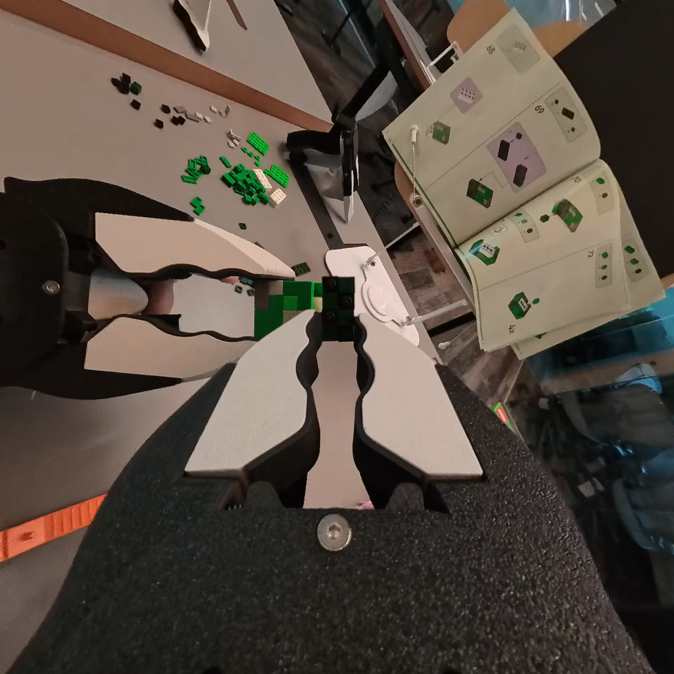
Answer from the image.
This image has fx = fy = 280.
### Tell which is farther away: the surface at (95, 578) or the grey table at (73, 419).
the grey table at (73, 419)

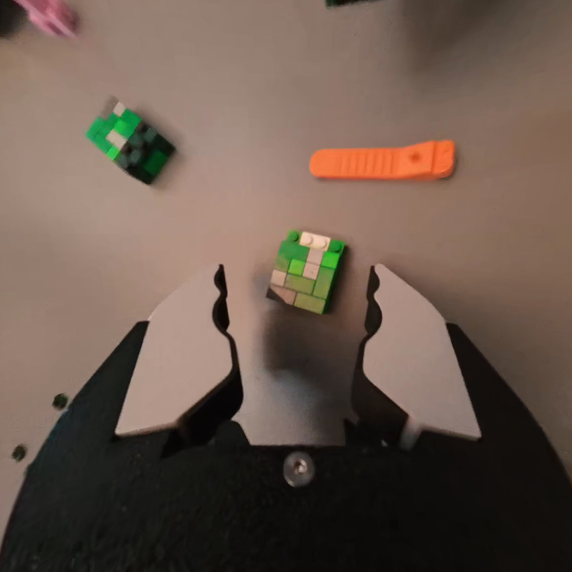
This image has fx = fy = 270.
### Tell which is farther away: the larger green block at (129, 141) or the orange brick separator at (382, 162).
the larger green block

